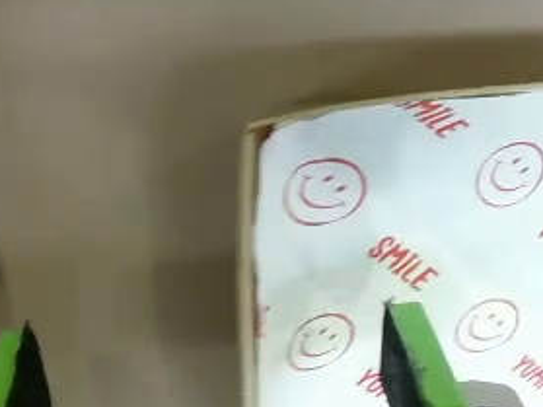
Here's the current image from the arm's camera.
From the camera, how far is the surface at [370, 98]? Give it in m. 0.15 m
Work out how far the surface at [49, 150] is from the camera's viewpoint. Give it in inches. 6 in
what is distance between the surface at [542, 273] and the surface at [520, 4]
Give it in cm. 7 cm
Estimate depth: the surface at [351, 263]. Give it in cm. 17 cm
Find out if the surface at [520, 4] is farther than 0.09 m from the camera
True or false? true
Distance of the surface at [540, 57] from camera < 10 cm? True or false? false
